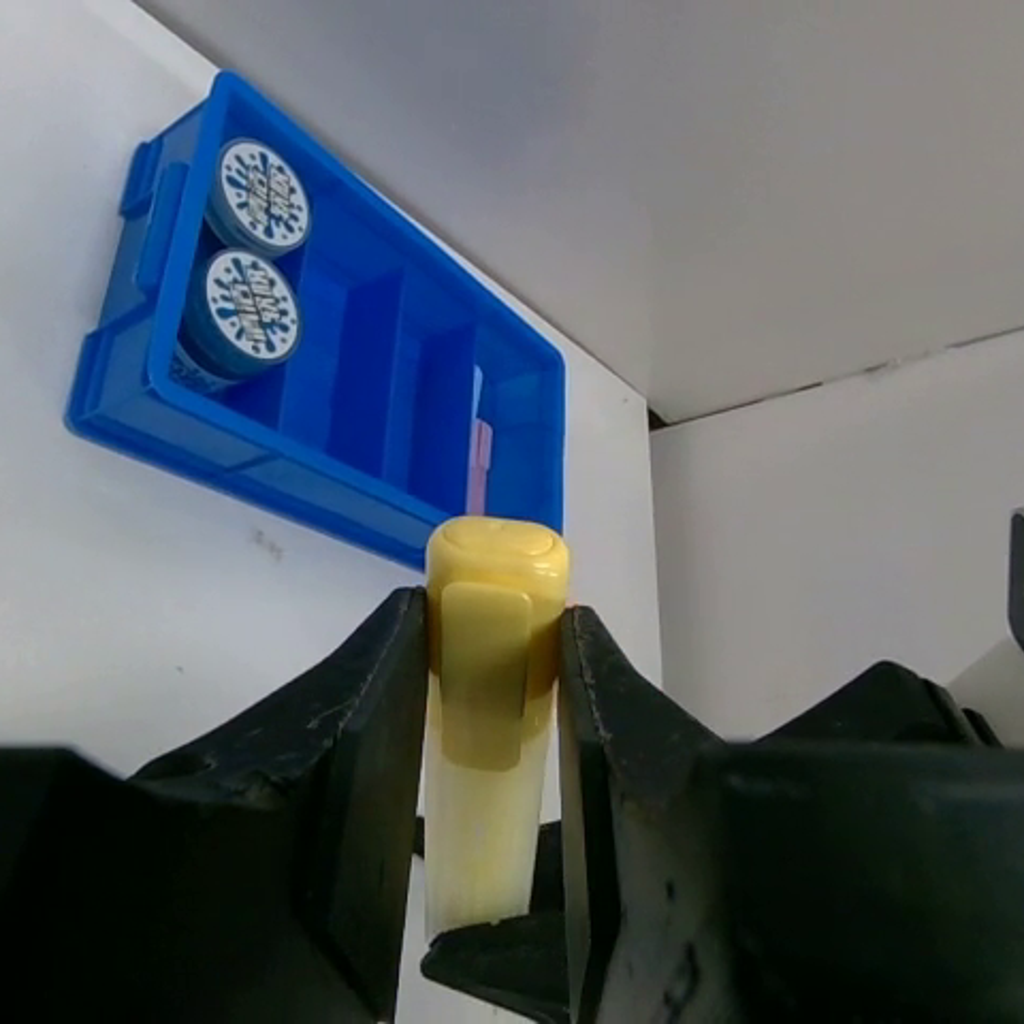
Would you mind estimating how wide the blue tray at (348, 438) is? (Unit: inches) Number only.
8.2
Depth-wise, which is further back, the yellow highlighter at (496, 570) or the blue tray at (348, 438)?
blue tray
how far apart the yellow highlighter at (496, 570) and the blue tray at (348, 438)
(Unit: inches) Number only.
17.3
